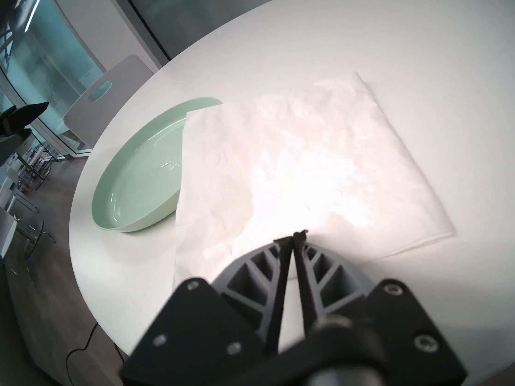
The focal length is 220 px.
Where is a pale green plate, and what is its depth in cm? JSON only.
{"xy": [136, 176], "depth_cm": 25.6}
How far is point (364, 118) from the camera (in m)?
0.179
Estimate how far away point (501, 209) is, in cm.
10.6
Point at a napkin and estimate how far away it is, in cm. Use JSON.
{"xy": [304, 155], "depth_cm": 17.0}
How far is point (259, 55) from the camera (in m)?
0.366
